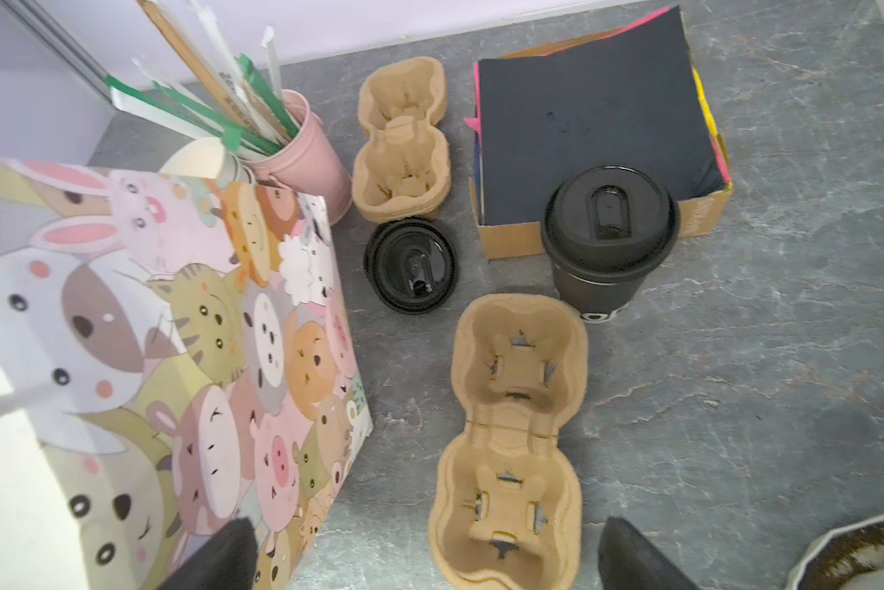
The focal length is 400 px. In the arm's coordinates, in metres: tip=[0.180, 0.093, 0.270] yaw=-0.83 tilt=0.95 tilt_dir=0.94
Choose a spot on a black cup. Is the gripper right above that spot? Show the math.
Black cup: at (609, 230)
Going straight down, the gripper lands at: (512, 535)
Offset right in the picture: about 0.088 m
Offset up in the picture: about 0.170 m
Picture right, in the arm's axes = (cos(yaw), sin(yaw)) = (cos(-0.83), sin(-0.83)) = (0.675, -0.738)
Picture up, in the arm's axes = (-sin(yaw), cos(yaw)) = (0.738, 0.675)
Move = offset right * picture right + offset up * picture up = 0.088 * (0.675, -0.738) + 0.170 * (0.738, 0.675) = (0.185, 0.050) m
Target = tip + move = (0.180, 0.093) + (0.185, 0.050) = (0.365, 0.143) m
Length of the move = sqrt(0.185^2 + 0.050^2) = 0.192 m
Lined up (within 0.02 m)? 0.192 >= 0.02, so no
